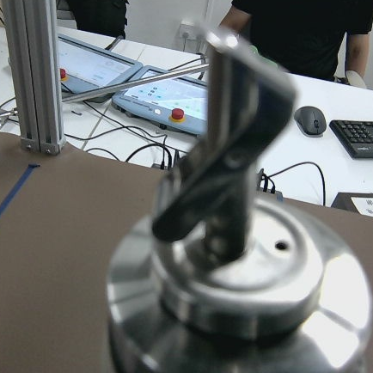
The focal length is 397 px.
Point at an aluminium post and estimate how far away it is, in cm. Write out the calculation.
Position in the image: (34, 56)
Edge pixels: (10, 58), (56, 56)
Span in the image = √((56 - 10)² + (58 - 56)²) = 46 px
Actual span ≈ 6.5 cm
Depth = focal length × actual span / span in the image = 397 × 6.5 / 46 = 56.1 cm
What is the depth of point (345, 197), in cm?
74.6
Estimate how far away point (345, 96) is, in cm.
118.3
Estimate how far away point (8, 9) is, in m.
0.511
